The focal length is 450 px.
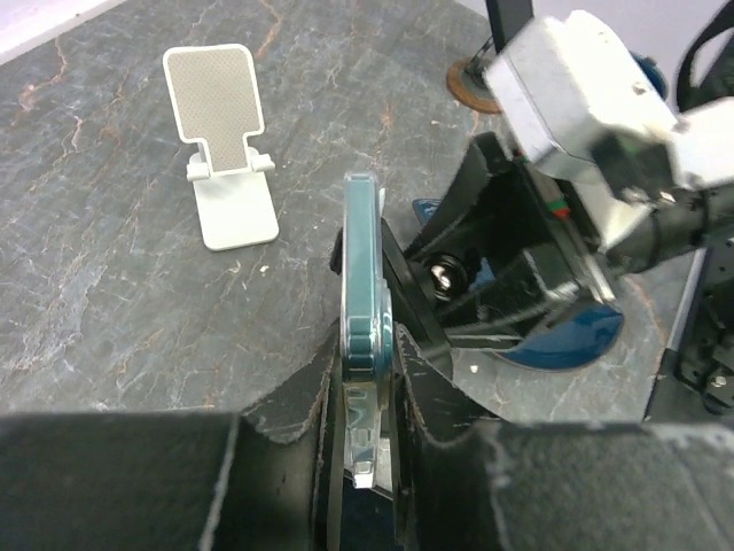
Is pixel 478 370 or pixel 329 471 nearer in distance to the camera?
pixel 329 471

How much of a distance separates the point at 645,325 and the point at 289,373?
1.138 feet

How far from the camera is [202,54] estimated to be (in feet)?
1.102

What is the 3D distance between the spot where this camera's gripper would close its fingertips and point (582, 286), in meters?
0.078

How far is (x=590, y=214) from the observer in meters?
0.165

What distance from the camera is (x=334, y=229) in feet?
1.404

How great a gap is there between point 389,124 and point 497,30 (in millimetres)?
147

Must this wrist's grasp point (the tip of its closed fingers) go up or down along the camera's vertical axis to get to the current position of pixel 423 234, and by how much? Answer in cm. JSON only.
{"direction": "up", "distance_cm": 4.0}

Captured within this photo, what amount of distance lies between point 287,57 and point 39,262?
0.338m

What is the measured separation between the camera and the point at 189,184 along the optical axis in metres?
0.423

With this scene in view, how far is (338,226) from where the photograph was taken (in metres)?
0.430

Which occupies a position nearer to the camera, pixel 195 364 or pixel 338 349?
pixel 338 349

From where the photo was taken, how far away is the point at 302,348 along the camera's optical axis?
0.371 meters

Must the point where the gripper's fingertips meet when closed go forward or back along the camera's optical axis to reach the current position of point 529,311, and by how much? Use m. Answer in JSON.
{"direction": "forward", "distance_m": 0.024}

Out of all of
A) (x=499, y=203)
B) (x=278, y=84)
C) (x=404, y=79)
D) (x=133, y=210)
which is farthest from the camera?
(x=404, y=79)

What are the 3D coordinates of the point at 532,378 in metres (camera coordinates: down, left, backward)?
(0.089, -0.140, -0.395)

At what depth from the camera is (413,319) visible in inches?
7.56

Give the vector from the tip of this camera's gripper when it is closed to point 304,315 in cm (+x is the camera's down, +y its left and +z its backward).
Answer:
(1.4, 5.7, -23.5)

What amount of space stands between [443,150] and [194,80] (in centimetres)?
26.7

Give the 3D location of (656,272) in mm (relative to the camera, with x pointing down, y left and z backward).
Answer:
(-5, -301, -475)

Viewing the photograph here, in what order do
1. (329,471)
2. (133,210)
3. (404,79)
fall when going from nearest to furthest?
(329,471)
(133,210)
(404,79)

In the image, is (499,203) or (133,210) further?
(133,210)

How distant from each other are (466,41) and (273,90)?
27.7 cm

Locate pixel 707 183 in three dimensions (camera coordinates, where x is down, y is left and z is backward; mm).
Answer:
(-24, -84, -112)

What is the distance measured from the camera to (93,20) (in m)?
0.497

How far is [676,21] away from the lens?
1.805ft

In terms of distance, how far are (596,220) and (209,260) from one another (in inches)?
12.61
